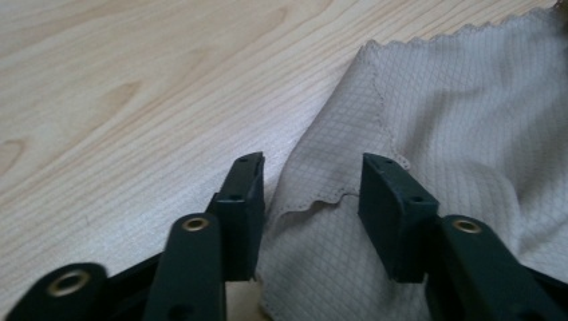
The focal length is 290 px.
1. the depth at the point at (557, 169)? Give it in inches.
4.4 inches
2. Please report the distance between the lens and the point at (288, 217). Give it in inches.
3.7 inches
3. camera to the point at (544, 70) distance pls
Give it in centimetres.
13.8 centimetres
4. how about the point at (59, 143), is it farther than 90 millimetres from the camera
yes
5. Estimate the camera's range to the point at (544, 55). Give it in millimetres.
142 millimetres
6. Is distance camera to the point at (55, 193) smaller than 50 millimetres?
no
